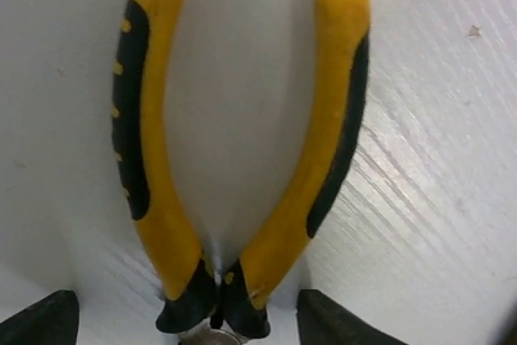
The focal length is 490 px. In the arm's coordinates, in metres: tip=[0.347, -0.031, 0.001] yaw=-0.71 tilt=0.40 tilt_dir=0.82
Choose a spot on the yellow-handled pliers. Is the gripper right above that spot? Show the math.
Yellow-handled pliers: pixel (197, 304)
Going straight down, the gripper lands at: (186, 299)
Gap right in the image ≈ 0.003 m
Gap up in the image ≈ 0.007 m
Image right, in the arm's axes = (cos(yaw), sin(yaw)) = (cos(-0.71), sin(-0.71)) = (0.758, -0.652)
Image up, in the arm's axes = (-sin(yaw), cos(yaw)) = (0.652, 0.758)
Move = gap right · image right + gap up · image up = 0.003 · (0.758, -0.652) + 0.007 · (0.652, 0.758) = (0.007, 0.003) m
Target = tip + move = (0.347, -0.031) + (0.007, 0.003) = (0.354, -0.028) m
Length of the move = √(0.007² + 0.003²) = 0.008 m
Lined up (within 0.02 m)? 0.008 < 0.02, so yes
